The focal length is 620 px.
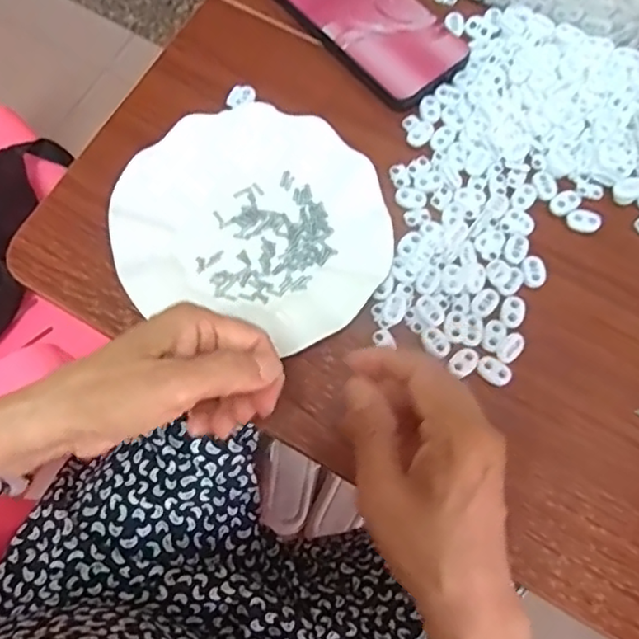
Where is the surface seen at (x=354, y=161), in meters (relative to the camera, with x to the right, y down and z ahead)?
(0.023, -0.113, 0.456)

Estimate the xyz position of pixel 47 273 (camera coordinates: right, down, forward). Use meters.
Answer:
(-0.195, -0.033, 0.428)

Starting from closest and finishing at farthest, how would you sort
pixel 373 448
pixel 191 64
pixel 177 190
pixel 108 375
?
pixel 108 375
pixel 373 448
pixel 177 190
pixel 191 64

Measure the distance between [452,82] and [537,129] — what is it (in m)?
0.073

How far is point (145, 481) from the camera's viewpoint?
48.4cm

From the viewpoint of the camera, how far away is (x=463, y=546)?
282mm

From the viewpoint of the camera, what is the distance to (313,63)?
1.648 ft

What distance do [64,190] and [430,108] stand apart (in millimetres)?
285

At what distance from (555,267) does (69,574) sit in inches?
16.74

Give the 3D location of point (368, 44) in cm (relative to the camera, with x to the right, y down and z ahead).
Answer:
(3.7, -21.3, 50.0)

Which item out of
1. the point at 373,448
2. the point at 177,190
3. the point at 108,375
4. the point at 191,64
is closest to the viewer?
the point at 108,375

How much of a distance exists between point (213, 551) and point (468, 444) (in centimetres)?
29.9

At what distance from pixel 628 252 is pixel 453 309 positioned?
0.445ft

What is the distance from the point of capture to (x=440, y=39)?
50.2cm

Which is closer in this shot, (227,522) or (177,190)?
(177,190)

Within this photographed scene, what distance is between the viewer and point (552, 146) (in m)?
0.483

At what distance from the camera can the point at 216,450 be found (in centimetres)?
50.7

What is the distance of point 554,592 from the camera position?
38.6 cm

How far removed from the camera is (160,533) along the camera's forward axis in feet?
1.579

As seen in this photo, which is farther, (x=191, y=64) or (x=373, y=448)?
(x=191, y=64)

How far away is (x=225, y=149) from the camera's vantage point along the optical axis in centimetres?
45.7

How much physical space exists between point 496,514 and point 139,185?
12.30 inches
